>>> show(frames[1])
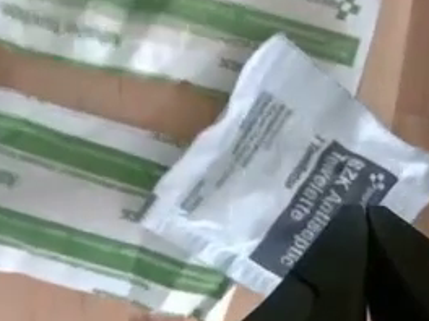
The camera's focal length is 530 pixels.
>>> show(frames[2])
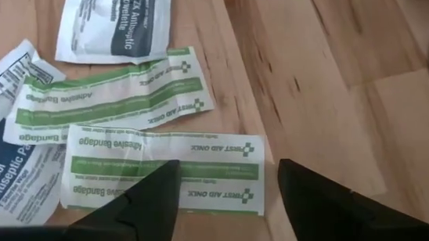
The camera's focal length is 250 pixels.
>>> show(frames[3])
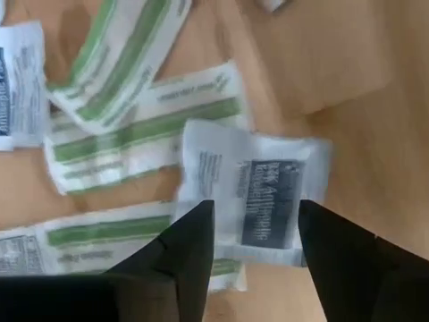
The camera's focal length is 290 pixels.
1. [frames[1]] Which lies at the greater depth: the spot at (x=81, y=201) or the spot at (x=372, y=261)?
The spot at (x=81, y=201) is further away.
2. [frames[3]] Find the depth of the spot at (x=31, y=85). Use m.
About 0.120 meters from the camera.
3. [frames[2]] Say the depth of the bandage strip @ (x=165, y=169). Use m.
I'd estimate 0.089 meters.
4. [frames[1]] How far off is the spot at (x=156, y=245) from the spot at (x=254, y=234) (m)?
roughly 0.023 meters
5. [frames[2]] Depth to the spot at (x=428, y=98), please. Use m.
Estimated at 0.101 meters.
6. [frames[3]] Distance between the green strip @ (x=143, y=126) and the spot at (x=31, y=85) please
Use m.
Around 0.048 meters.
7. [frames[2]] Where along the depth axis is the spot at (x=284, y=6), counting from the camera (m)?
It's 0.105 meters away.
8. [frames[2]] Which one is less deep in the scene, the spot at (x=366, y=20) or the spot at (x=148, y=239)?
Should be the spot at (x=148, y=239).
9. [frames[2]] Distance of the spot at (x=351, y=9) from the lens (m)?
It's 0.106 meters away.
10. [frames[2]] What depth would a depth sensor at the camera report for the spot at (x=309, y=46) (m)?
Somewhere near 0.102 meters.
